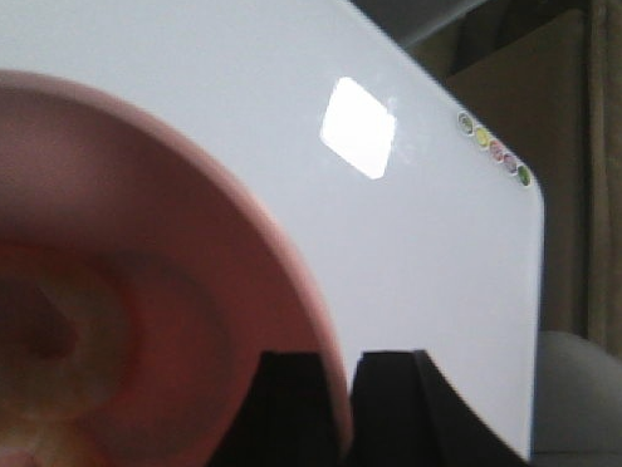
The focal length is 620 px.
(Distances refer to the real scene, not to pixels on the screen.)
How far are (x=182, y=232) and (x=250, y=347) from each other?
1.35 inches

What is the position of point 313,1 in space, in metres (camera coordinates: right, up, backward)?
(0.003, 0.219, -0.586)

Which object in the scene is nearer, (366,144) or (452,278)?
(366,144)

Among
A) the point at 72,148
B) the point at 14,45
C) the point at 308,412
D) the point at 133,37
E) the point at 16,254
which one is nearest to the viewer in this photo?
the point at 308,412

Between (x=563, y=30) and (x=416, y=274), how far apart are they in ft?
3.532

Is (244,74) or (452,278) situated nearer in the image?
(244,74)

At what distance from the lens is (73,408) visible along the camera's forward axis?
0.171 m

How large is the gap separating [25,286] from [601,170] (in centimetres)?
114.0

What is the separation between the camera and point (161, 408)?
170mm

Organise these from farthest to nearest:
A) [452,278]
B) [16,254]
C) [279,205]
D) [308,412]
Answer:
[452,278], [279,205], [16,254], [308,412]

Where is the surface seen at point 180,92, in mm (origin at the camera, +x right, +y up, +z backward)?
(-96, 104, -459)

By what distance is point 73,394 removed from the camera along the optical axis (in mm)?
171

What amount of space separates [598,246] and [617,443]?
424 mm

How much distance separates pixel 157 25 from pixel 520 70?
3.913 ft

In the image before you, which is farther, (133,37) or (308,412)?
(133,37)

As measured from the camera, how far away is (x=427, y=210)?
62.2 cm

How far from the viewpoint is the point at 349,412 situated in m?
0.098

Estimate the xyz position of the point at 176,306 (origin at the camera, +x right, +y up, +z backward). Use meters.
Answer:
(-0.036, -0.020, -0.169)

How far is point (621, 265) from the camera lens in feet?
3.293

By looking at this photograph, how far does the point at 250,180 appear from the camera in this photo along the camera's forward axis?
0.481 m

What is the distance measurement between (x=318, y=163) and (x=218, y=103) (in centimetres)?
10.3

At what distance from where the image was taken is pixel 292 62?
0.546 meters

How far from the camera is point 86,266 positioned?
0.557 ft
